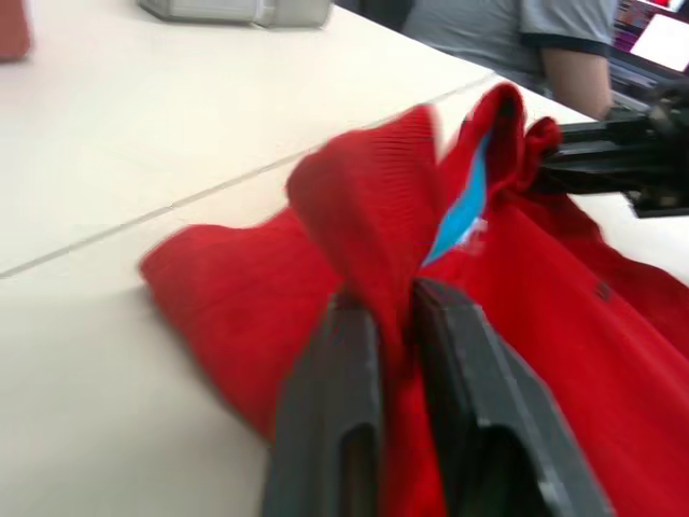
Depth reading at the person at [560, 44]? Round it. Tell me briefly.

Roughly 31 inches.

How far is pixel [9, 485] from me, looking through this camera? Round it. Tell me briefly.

Maybe 4 inches.

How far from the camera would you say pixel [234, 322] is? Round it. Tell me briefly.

Its depth is about 5 inches.

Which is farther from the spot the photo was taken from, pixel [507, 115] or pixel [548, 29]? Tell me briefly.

It's pixel [548, 29].

